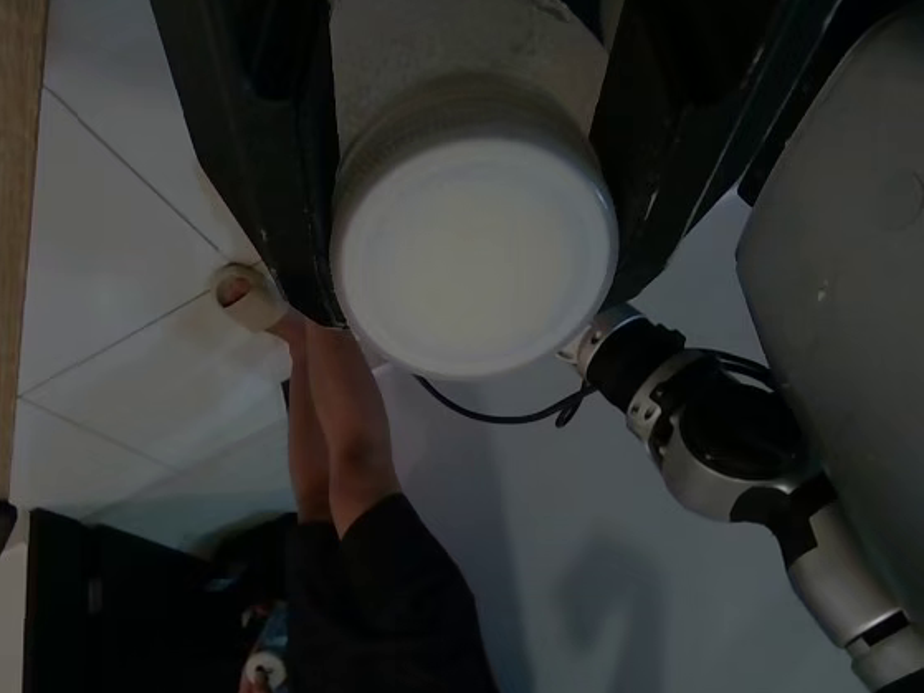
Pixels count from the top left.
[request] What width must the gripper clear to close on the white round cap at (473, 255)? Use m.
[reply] Roughly 0.034 m
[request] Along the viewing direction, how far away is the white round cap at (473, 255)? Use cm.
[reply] Roughly 7.8 cm
